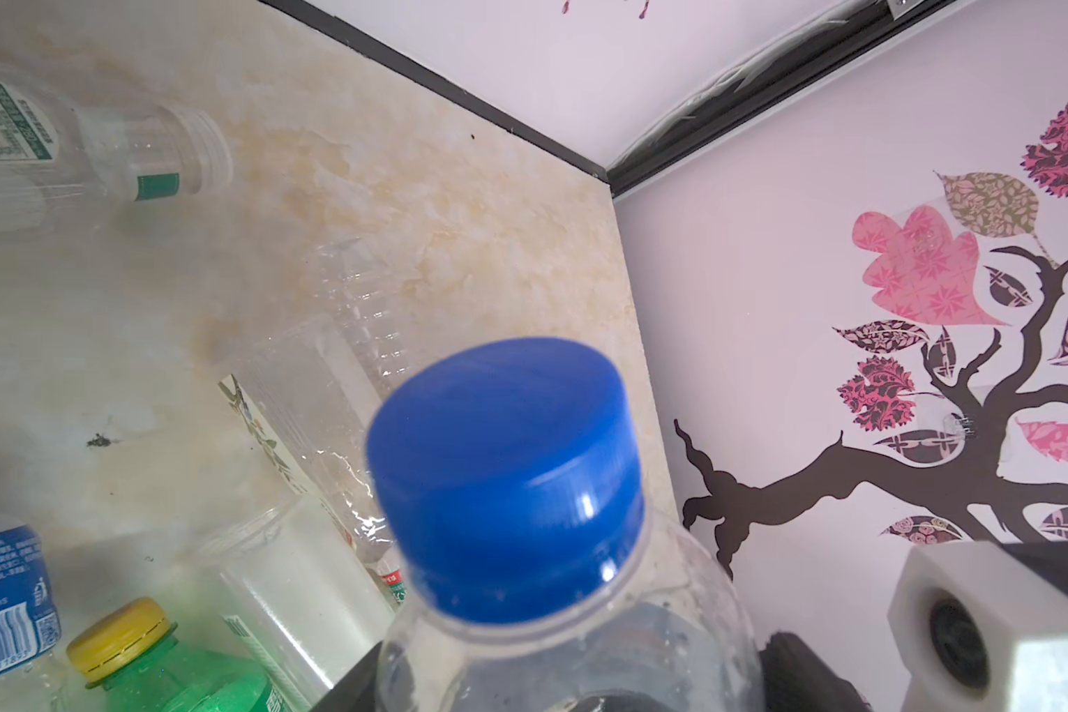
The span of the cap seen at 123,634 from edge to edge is 21 millimetres.
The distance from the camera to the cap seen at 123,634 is 197 millimetres.
